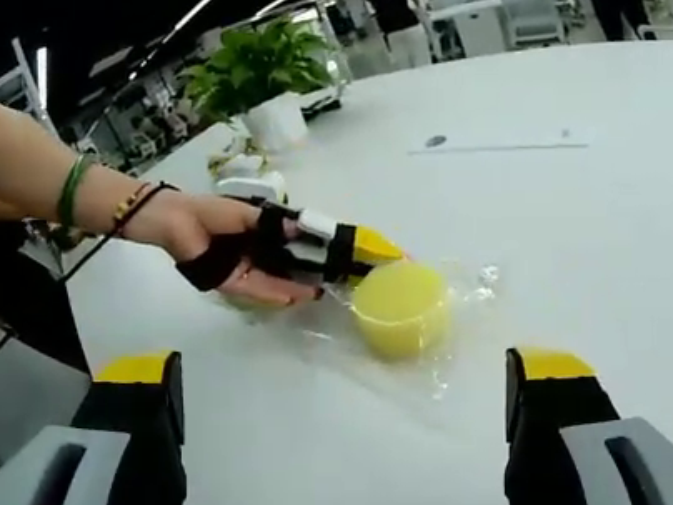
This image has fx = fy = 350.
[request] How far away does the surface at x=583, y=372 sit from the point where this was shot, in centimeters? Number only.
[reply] 8.0
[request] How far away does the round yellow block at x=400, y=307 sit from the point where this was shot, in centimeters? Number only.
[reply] 25.3
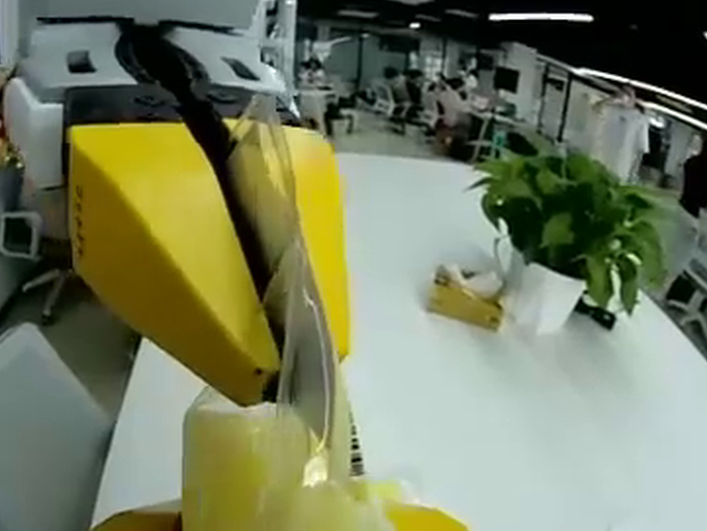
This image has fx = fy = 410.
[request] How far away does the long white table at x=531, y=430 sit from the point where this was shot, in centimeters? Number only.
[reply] 48.8
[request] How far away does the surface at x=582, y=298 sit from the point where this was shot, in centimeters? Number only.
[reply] 79.2
